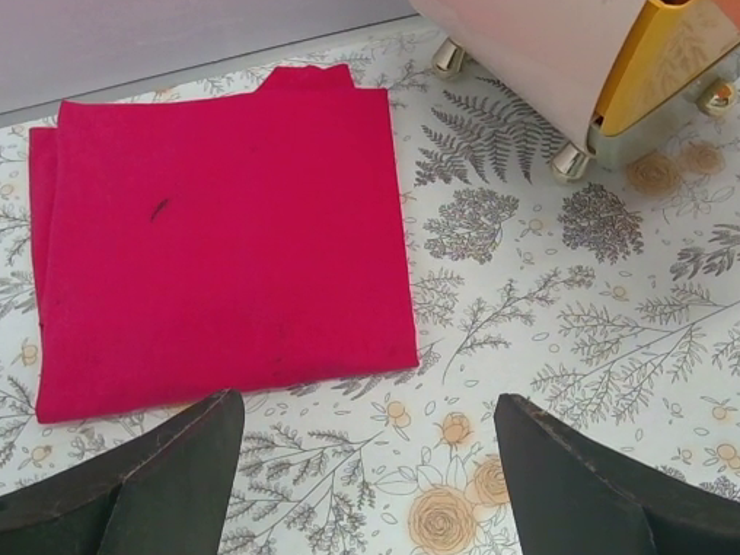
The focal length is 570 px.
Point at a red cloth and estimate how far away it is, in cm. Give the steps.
Location: (217, 239)
Opposite edges: (34, 266), (399, 210)
Size in the image = sqrt((399 - 34)**2 + (266 - 210)**2) = 369 px
Actual size ~ 25.2 cm
Distance = focal length * actual size / size in the image = 570 * 25.2 / 369 = 38.9 cm
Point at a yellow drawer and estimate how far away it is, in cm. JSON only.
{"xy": [681, 32], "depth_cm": 25.7}
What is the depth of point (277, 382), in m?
0.353
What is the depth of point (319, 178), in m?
0.395
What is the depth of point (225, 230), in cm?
37.9
